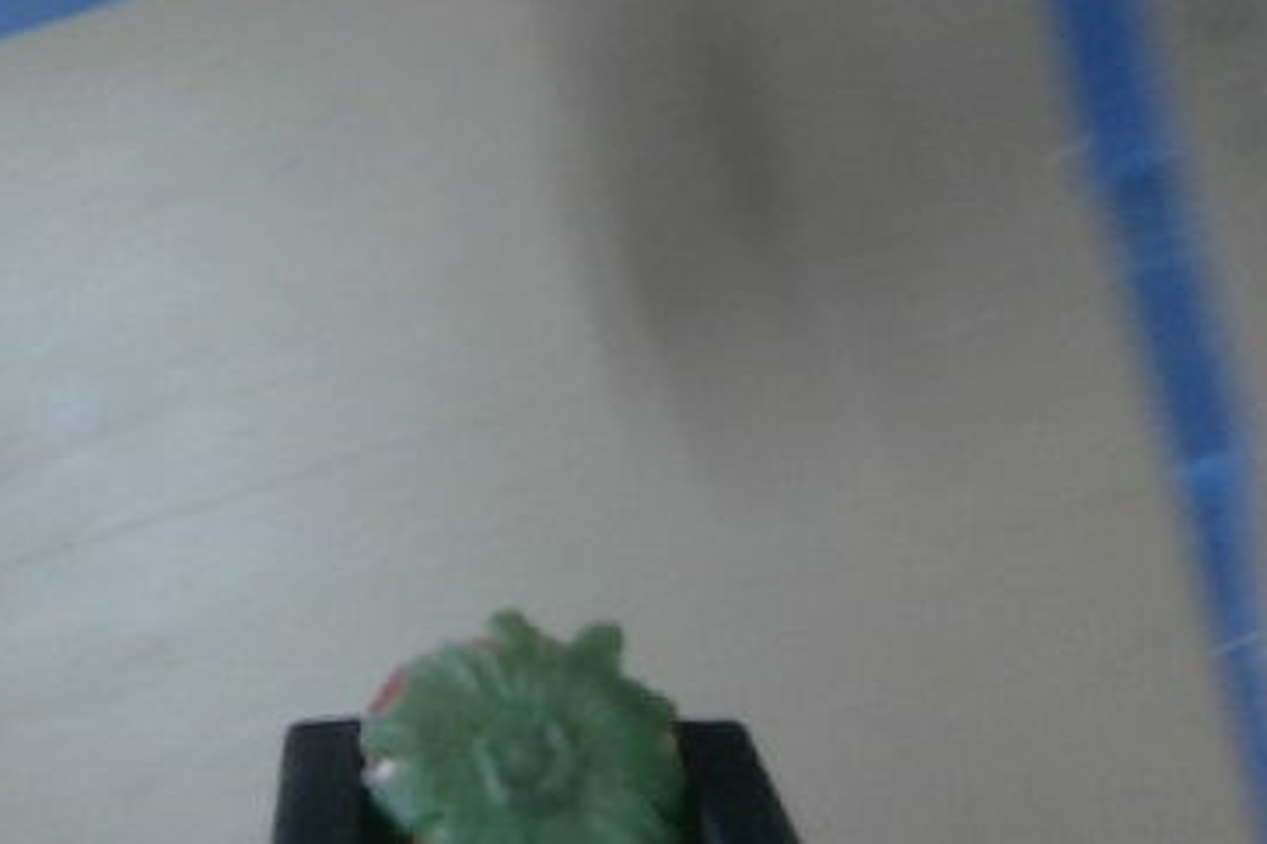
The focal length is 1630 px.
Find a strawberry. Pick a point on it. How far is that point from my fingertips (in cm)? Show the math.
Where the fingertips would meet: pixel (517, 825), depth ≈ 16.0 cm
Strawberry: pixel (523, 768), depth ≈ 13.5 cm
Forward = object depth - fingertip depth = 13.5 - 16.0 = -2.5 cm
Right of the fingertips ≈ -0.1 cm
Down from the fingertips ≈ -1.4 cm
Distance = √(forward² + right² + down²) = √((-2.5)² + (-0.1)² + (-1.4)²) = 2.9 cm
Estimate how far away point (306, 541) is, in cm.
22.2
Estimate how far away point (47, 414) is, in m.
0.22
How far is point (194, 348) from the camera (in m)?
0.21
